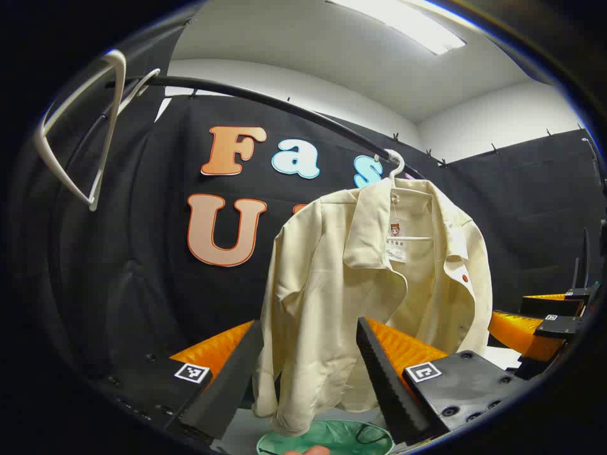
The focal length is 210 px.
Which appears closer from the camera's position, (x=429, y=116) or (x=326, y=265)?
(x=326, y=265)

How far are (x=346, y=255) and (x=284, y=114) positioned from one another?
1.09 m

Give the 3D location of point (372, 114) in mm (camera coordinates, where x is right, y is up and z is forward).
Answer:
(774, 1475, 1873)

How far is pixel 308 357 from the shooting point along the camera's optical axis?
0.27m

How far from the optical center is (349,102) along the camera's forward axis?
176.5 cm

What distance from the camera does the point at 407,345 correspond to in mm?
91

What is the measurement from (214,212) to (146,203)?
1.133 ft

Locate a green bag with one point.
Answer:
(327, 438)

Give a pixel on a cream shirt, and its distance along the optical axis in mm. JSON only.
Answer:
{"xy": [348, 285], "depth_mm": 306}

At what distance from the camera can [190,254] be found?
72.2cm

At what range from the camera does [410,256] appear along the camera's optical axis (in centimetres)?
33.3

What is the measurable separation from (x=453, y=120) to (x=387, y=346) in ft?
9.66

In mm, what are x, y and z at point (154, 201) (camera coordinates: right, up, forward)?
(-658, 132, 711)

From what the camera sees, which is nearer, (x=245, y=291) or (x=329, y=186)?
(x=245, y=291)

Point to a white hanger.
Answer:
[411,193]

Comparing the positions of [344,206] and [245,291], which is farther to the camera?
[245,291]

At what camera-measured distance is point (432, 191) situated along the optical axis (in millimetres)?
317

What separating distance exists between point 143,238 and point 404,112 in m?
3.13

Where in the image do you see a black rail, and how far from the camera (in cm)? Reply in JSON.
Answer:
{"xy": [259, 97], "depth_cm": 23.1}

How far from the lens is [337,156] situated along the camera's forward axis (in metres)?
1.01

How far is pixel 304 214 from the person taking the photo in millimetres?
348
